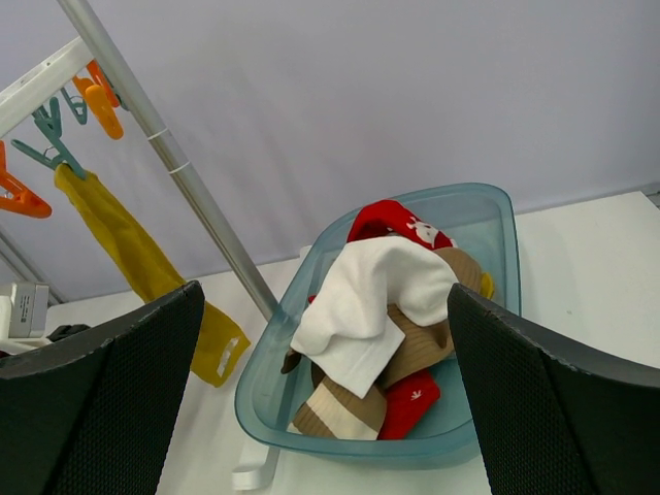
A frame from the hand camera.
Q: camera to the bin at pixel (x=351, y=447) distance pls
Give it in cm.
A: Roughly 27.4 centimetres.
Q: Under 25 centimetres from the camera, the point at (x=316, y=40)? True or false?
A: False.
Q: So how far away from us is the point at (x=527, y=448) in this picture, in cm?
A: Roughly 9.0 centimetres.
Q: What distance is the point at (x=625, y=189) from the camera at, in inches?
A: Roughly 21.7 inches.
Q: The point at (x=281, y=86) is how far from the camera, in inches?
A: Roughly 21.4 inches.
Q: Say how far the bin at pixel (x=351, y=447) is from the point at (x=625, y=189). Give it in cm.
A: Roughly 52.8 centimetres.
